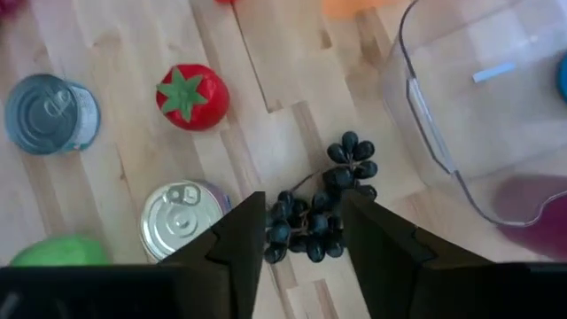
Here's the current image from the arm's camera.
lateral move to align with the dark grapes seen at x=312, y=220 (mm; use signs: + is right) ... 17
remaining TCP advance to the dark grapes seen at x=312, y=220 (mm) ... 131
